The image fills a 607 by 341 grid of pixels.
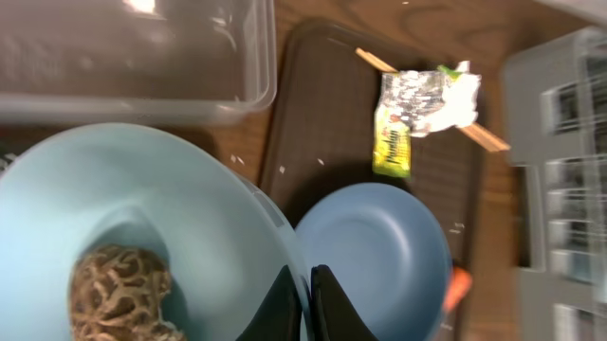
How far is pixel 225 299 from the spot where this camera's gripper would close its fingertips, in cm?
5.1

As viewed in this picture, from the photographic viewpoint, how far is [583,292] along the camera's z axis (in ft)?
1.235

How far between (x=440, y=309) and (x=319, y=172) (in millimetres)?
205

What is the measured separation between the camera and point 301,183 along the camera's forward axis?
1.151 ft

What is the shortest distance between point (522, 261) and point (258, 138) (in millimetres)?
425

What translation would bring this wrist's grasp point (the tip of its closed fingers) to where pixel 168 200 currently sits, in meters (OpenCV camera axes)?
(-0.056, -0.022, 0.033)

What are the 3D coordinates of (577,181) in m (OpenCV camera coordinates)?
(0.343, 0.013, 0.385)

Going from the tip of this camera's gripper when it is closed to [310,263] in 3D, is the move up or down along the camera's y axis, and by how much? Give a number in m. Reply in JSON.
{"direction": "down", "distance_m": 0.070}

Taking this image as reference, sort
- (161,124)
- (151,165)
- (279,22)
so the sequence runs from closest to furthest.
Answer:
(151,165) → (161,124) → (279,22)

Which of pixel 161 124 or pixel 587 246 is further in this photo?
pixel 587 246

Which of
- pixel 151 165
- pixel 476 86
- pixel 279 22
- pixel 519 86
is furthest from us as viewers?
pixel 519 86

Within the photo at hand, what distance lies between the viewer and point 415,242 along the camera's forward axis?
0.362m

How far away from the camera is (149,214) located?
131mm

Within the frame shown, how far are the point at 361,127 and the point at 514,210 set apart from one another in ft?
0.926

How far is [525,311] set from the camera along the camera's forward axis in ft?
1.431

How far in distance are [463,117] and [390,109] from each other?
0.101 metres

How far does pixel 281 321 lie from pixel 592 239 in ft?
1.550

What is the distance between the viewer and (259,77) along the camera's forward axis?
0.257 meters

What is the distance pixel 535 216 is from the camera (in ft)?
1.401

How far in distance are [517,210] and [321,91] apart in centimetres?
35.1

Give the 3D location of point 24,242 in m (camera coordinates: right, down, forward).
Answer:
(-0.099, 0.025, 0.107)

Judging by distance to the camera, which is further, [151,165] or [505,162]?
[505,162]

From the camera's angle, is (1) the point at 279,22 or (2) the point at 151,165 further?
(1) the point at 279,22

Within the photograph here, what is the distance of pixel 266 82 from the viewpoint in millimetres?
250

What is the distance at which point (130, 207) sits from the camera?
13.0 cm

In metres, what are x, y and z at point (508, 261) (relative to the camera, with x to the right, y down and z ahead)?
(0.299, 0.134, 0.451)

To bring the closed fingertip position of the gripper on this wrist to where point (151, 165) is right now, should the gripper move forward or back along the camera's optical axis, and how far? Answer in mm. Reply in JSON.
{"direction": "forward", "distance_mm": 26}
